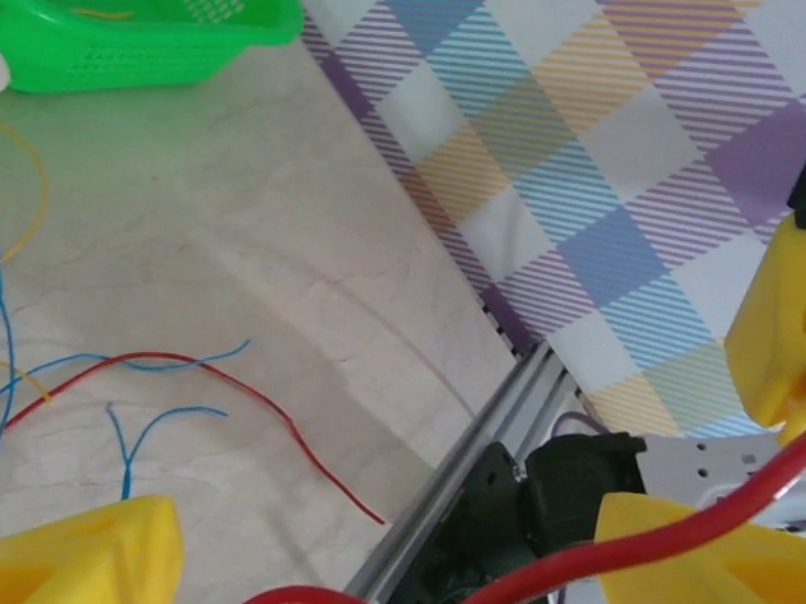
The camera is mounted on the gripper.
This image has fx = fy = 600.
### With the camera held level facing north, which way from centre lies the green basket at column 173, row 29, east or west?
West.

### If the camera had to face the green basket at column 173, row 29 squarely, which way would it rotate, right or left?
Left.

